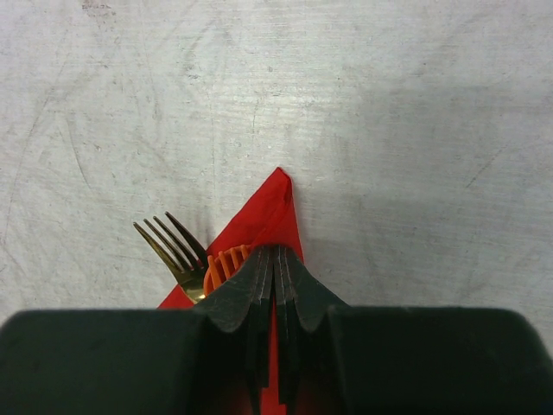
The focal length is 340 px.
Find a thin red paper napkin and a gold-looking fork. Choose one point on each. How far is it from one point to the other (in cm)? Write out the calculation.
Thin red paper napkin: at (265, 220), depth ≈ 15.4 cm
Gold-looking fork: at (188, 270), depth ≈ 16.5 cm
Gap across the image ≈ 4.5 cm
Depth gap = 16.5 - 15.4 = 1.1 cm
Total distance = √(gap across the image² + depth gap²) = √(4.5² + 1.1²) = 4.6 cm
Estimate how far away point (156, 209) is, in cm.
17.2
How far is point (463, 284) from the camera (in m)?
0.146
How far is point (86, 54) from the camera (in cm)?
16.3
